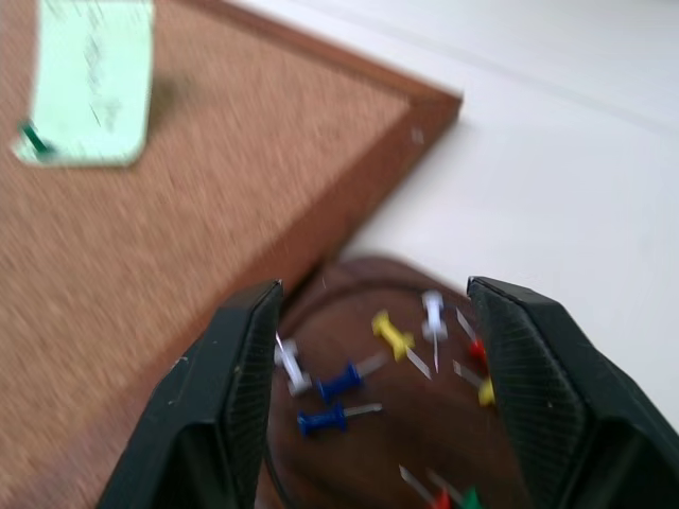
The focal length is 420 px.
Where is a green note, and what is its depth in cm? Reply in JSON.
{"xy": [88, 117], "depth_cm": 18.5}
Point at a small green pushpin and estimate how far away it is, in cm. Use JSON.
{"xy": [44, 148], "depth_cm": 17.4}
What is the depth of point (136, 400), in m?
0.119
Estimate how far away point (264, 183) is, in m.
0.172
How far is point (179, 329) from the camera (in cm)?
13.4
